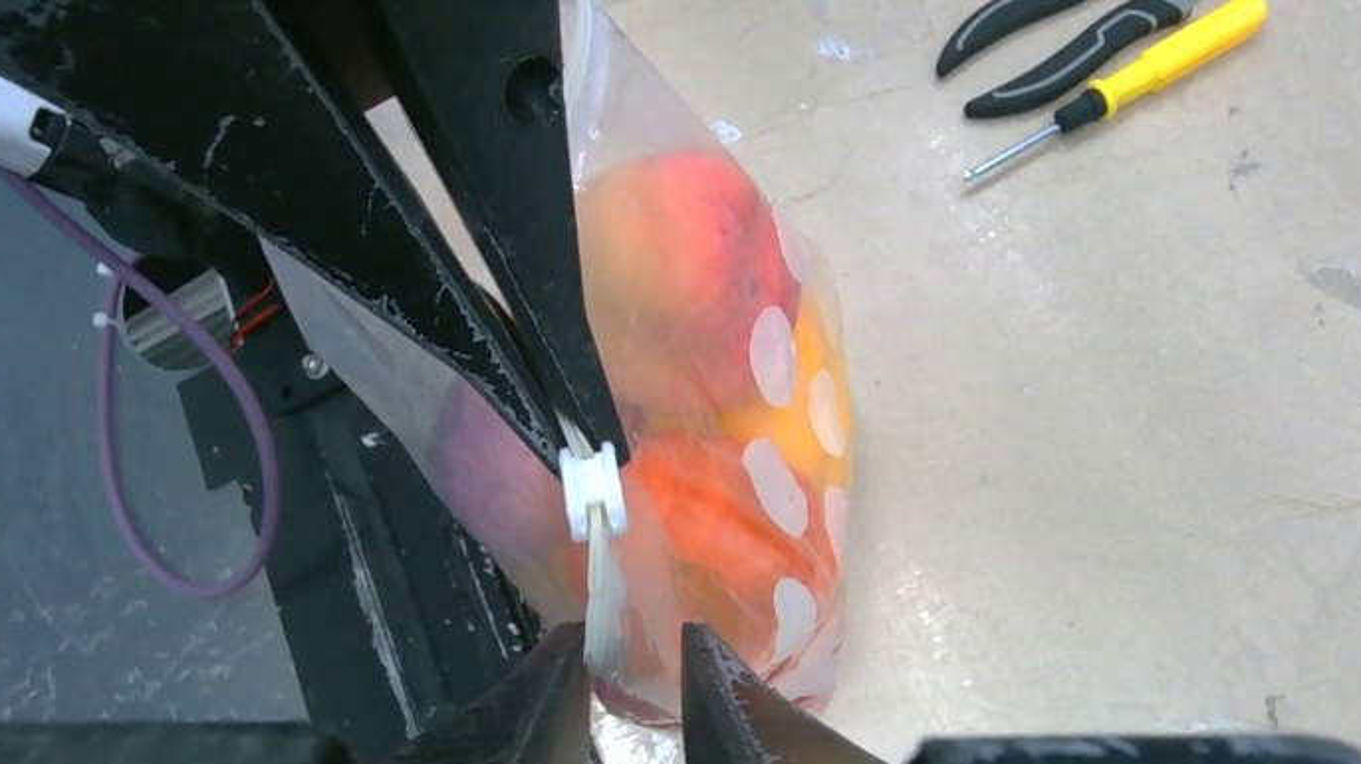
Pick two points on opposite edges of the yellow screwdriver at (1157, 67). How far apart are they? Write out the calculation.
Actual span ≈ 14.6 cm
Endpoints: (964, 180), (1266, 4)
Span in pixels = √((1266 − 964)² + (180 − 4)²) = 350 px
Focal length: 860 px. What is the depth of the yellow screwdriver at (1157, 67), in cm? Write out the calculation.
Distance = focal length × actual span ÷ span in pixels = 860 × 14.6 ÷ 350 = 35.9 cm
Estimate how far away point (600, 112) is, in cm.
20.7
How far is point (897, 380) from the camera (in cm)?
38.9
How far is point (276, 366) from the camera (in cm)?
45.0
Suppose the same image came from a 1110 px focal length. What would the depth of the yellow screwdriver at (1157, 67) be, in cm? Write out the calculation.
Distance = focal length × actual span ÷ span in pixels = 1110 × 14.6 ÷ 350 = 46.3 cm
